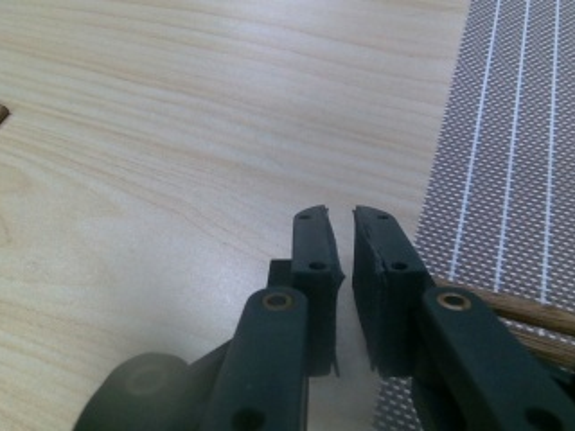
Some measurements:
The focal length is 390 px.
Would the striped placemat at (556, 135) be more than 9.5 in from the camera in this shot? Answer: Nope.
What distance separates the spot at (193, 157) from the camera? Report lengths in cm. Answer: I'd say 14.6 cm.
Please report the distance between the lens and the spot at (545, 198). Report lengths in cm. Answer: The spot at (545, 198) sits about 12.2 cm away.
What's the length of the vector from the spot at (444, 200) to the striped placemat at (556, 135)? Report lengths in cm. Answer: It comes to 5.1 cm.
